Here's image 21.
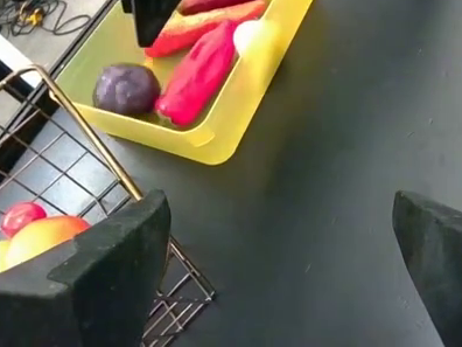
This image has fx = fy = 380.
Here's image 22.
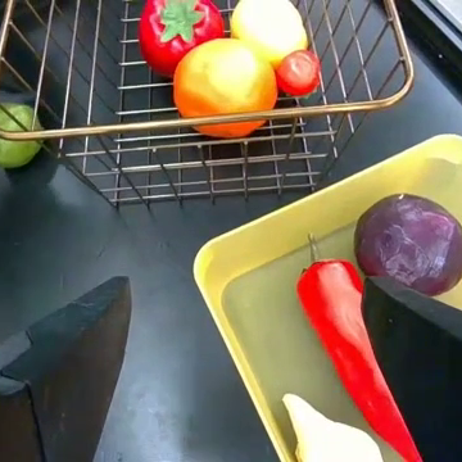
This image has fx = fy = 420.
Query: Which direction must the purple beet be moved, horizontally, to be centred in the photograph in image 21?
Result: Right
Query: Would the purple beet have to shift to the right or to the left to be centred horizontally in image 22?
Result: Left
